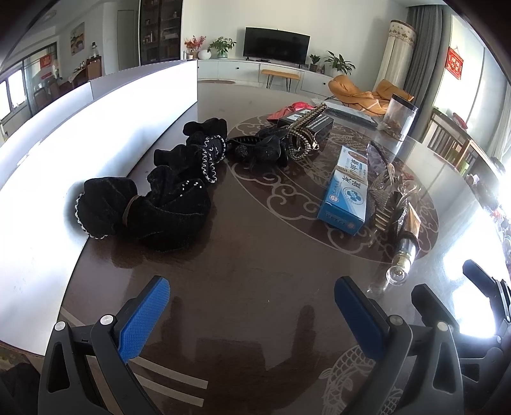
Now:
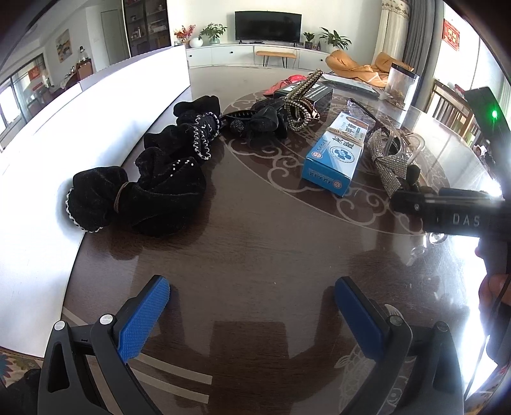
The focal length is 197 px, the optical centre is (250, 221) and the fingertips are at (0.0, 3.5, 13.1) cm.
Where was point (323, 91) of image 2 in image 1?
[324, 122]
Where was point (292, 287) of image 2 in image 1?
[283, 306]
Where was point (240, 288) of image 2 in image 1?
[237, 304]
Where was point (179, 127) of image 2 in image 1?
[188, 147]
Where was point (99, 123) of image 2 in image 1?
[111, 131]
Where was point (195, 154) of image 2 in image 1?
[203, 176]
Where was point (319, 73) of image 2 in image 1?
[323, 106]
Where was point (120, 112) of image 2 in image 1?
[132, 122]
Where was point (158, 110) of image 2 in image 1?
[166, 123]
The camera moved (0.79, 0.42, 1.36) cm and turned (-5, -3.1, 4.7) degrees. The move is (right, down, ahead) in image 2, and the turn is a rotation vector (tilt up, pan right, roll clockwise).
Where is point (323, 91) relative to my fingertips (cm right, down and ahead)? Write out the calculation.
In image 1: (324, 122)
Lens distortion: too large to triangulate
Depth: about 22.4 cm
Right of the camera: about 10.5 cm
Down from the camera: about -18.7 cm
From the fingertips = (right, down, depth) - fingertips = (10.5, -18.7, 22.4) - (0.0, 3.5, 13.1) = (10.5, -22.2, 9.3) cm
Between the fingers? no
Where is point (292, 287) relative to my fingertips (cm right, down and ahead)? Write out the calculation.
In image 1: (283, 306)
Lens distortion: small
Without the rotation = (283, 306) rotated by (5, 3.1, -4.7) degrees = (299, 284)
Disparity in x = 299 - 292 = 7 px, too small to triangulate
Depth: about 11.4 cm
Right of the camera: about 2.6 cm
Down from the camera: about 4.0 cm
From the fingertips = (right, down, depth) - fingertips = (2.6, 4.0, 11.4) - (0.0, 3.5, 13.1) = (2.6, 0.5, -1.7) cm
Between the fingers? maybe
